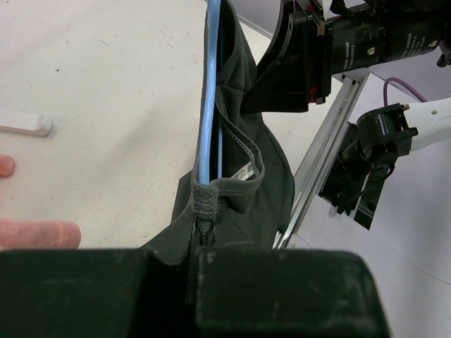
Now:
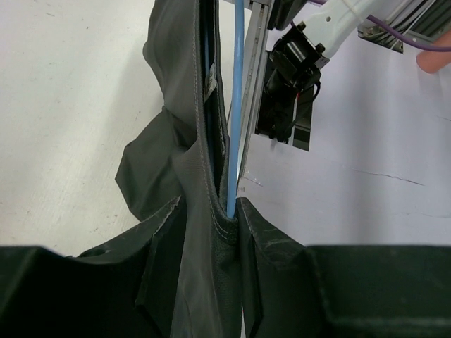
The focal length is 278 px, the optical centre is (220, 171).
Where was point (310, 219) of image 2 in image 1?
hidden
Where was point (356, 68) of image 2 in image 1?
[438, 163]
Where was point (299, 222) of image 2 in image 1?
hidden
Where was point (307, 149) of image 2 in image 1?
[368, 228]
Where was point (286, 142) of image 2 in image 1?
[348, 214]
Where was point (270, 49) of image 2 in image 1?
[354, 122]
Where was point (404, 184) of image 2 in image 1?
out of view
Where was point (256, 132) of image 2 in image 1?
[320, 194]
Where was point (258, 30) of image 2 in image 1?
[344, 102]
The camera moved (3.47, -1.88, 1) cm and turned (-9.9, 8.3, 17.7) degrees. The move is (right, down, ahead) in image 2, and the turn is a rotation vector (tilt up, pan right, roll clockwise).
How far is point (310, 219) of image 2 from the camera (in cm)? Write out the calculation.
Match in image 1: hidden, so can't triangulate
Depth by eye ~ 49.4 cm
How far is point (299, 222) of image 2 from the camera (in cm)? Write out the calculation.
Match in image 1: hidden, so can't triangulate
Depth by eye ~ 48.6 cm
